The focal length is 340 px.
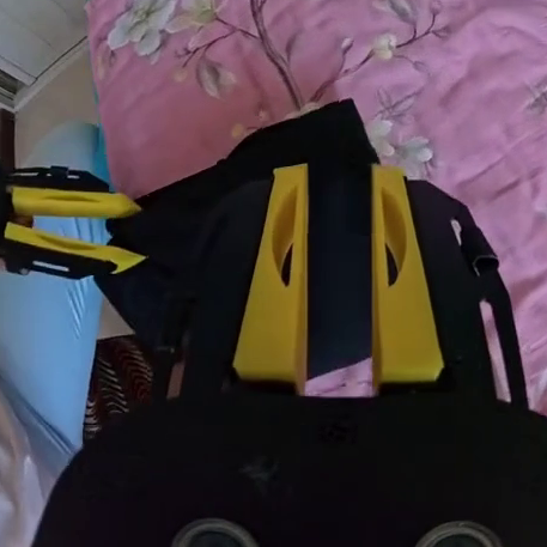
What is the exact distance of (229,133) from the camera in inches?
13.01

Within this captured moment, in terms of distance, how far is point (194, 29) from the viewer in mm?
332

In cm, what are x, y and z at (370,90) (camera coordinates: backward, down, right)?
(-27.7, -17.1, 9.0)

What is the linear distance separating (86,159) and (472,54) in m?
0.52

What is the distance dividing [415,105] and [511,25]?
0.523 feet

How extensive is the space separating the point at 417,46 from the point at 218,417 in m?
0.35

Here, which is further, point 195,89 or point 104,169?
point 104,169

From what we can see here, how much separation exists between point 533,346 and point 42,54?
6.132 feet

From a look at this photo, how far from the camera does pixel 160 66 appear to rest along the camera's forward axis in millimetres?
351

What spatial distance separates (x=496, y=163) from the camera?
0.842ft

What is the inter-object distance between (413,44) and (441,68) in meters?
0.04

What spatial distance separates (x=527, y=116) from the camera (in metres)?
0.24

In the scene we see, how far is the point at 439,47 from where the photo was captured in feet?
0.84

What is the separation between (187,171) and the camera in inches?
13.68

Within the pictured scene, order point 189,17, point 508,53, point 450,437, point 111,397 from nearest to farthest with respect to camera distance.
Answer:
point 450,437 → point 508,53 → point 189,17 → point 111,397

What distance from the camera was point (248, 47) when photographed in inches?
12.35

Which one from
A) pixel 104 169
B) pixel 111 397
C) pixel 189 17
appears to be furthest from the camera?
pixel 111 397

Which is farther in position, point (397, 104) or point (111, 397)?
point (111, 397)

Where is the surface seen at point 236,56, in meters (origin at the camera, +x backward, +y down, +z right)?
(-0.320, -0.232, -0.050)

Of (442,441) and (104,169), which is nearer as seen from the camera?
(442,441)

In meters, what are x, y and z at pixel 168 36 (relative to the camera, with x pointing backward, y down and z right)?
(-0.344, -0.282, -0.147)

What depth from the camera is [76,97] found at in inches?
47.46

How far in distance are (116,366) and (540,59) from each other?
2.703 feet
